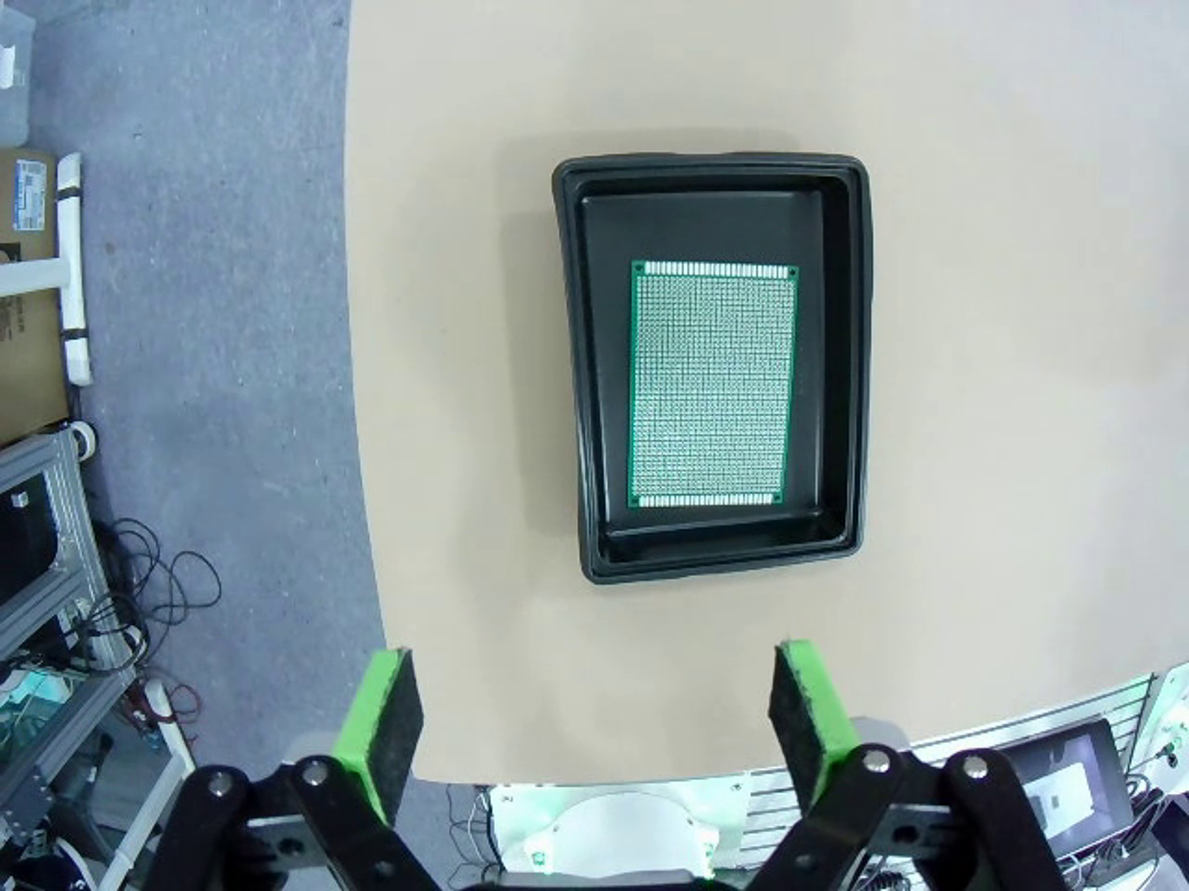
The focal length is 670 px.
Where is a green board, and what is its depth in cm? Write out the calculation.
Position in the image: (712, 323)
Edge pixels: (710, 505), (715, 264)
Span in the image = sqrt((715 - 710)^2 + (505 - 264)^2) = 241 px
Physical span ≈ 11.8 cm
Depth = focal length * physical span / span in the image = 670 * 11.8 / 241 = 32.8 cm
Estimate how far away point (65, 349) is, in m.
1.066
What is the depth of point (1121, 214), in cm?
29.9
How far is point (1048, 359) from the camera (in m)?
0.323
